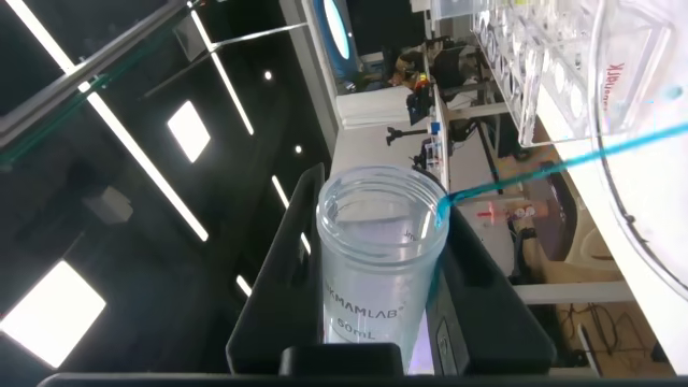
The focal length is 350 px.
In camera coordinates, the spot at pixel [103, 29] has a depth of 2.87 m.
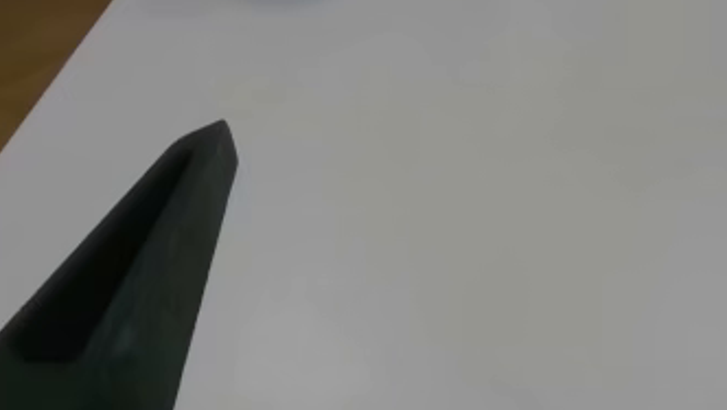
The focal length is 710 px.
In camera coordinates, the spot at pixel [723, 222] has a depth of 0.28 m.
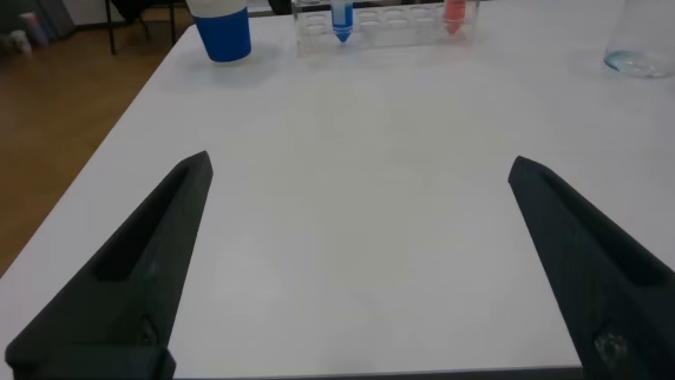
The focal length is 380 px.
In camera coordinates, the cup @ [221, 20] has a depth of 0.46 m.
